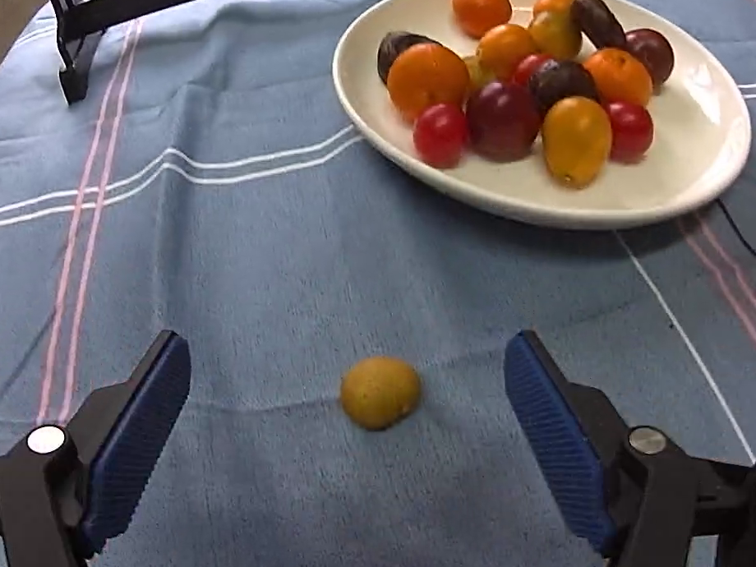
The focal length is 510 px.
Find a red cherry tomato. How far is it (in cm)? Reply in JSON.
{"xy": [442, 126], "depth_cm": 23.8}
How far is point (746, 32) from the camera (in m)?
0.350
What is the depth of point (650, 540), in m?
0.048
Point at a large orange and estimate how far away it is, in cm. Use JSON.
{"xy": [428, 75], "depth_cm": 25.2}
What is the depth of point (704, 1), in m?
0.392
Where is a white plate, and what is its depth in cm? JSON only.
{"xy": [702, 122], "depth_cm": 25.0}
